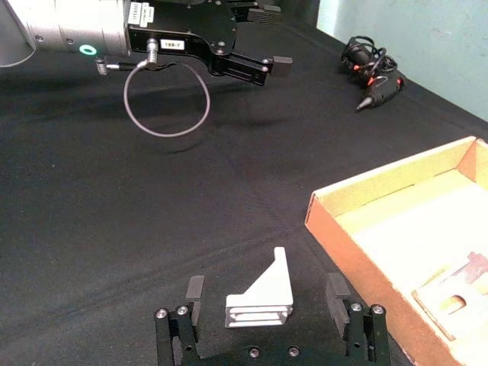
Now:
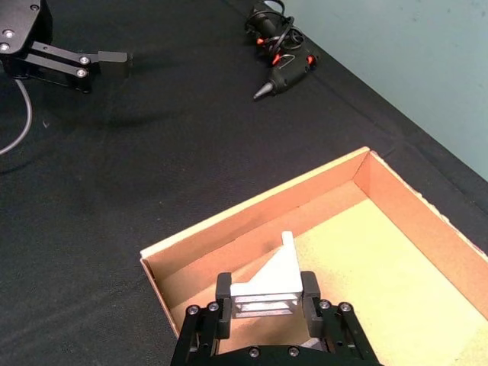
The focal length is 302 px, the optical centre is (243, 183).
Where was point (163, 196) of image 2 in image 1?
[301, 172]
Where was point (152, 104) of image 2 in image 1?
[276, 111]
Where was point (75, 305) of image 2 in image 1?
[253, 238]
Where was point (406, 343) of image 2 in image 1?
out of view
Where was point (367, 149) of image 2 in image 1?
[473, 138]
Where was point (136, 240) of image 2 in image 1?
[288, 200]
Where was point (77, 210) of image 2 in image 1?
[238, 178]
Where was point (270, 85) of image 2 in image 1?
[369, 98]
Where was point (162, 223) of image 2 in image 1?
[305, 190]
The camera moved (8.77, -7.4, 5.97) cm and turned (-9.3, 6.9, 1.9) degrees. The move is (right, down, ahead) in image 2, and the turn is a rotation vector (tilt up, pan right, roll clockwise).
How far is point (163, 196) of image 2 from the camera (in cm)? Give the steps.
Same point in image 1: (301, 172)
Lens distortion: small
Without the rotation = (301, 172) rotated by (9.3, -6.9, -1.9) degrees = (263, 121)
Parallax in x = 263 − 163 = 100 px
Pixels from centre = 263 − 243 = 20 px
Depth = (focal length × move right − pixels from centre × move ahead) ÷ parallax = (302 × 8.77 − 20 × 5.97) ÷ 100 = (2648.54 − 119.4) ÷ 100 = 2529.14 ÷ 100 = 25.3 cm
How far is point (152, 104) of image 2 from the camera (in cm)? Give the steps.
Same point in image 1: (276, 111)
Lens distortion: small
Without the rotation = (276, 111) rotated by (9.3, -6.9, -1.9) degrees = (237, 57)
Parallax in x = 237 − 152 = 85 px
Pixels from centre = 237 − 243 = -6 px
Depth = (focal length × move right − pixels from centre × move ahead) ÷ parallax = (302 × 8.77 − (-6) × 5.97) ÷ 85 = (2648.54 − (-35.82)) ÷ 85 = 2684.36 ÷ 85 = 31.6 cm
